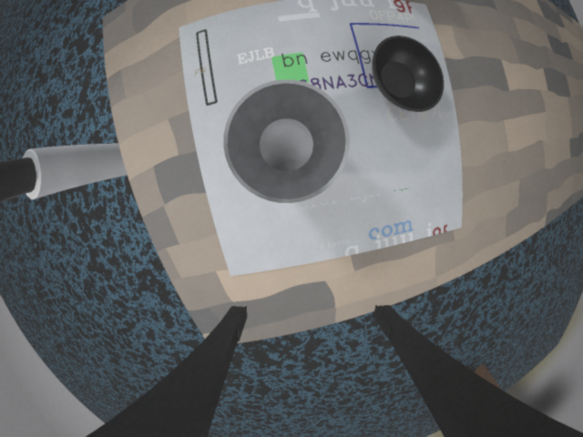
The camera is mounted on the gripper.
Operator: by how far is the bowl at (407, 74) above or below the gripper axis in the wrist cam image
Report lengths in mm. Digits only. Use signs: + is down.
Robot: -196
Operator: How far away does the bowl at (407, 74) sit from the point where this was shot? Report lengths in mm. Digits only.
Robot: 216
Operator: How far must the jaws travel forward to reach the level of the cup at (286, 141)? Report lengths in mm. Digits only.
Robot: 156
